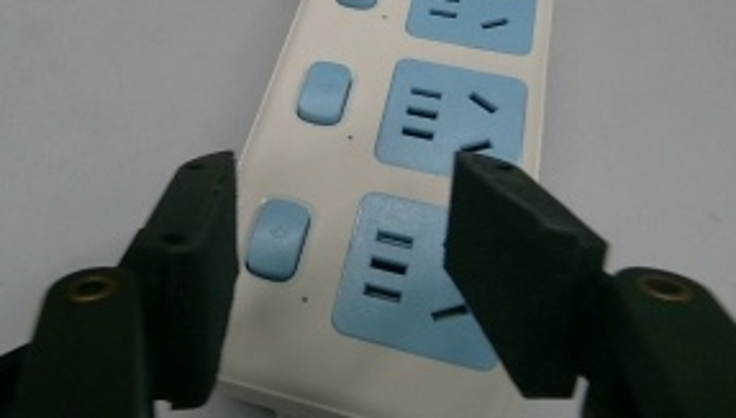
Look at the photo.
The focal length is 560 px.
> For this image, determine the depth of the spot at pixel (580, 214). Measure in centimetres. No need to be exact. Don't use digits.
Seventeen centimetres.
> Assess if the spot at pixel (644, 198) is at a larger distance from the camera than the spot at pixel (178, 255). Reply YES or NO.
YES.
> the depth at the spot at pixel (680, 239)? Measure in centimetres. No need to be exact. Don't use digits.
Sixteen centimetres.
> Distance of the spot at pixel (555, 167) from the lens? Measure in centimetres. No need to be exact. Don't use digits.
Seventeen centimetres.
